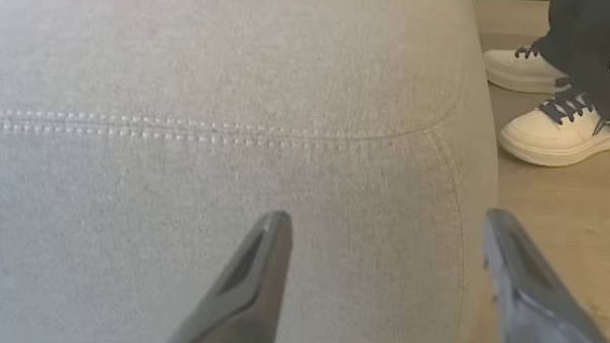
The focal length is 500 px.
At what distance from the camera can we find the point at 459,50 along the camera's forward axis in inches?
14.62

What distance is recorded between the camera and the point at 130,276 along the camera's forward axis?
34.6 cm

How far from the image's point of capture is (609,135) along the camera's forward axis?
0.793 metres

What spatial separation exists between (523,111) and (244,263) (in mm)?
964

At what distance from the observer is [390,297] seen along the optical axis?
321mm

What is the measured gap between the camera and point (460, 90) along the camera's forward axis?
1.101 feet

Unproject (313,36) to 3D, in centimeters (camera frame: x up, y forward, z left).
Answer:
(9.1, 33.9, -0.6)

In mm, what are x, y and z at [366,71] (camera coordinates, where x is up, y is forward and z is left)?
(64, 316, -39)

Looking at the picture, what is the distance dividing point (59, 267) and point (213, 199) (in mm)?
125

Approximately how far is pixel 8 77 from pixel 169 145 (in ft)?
0.385

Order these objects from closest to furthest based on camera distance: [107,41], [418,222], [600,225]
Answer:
1. [418,222]
2. [107,41]
3. [600,225]

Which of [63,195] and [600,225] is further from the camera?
[600,225]

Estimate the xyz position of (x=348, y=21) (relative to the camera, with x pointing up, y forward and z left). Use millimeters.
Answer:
(107, 356, -31)

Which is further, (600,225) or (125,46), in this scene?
(600,225)

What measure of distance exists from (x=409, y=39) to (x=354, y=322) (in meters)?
0.201

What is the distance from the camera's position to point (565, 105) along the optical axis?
785mm

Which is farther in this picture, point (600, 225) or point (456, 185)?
point (600, 225)

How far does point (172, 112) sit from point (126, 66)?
5.1 cm

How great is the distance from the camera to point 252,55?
0.326m

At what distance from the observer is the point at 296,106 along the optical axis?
0.984 feet

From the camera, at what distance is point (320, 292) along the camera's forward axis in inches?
12.70

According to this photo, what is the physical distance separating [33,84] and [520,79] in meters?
0.906

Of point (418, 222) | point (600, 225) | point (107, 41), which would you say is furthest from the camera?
point (600, 225)
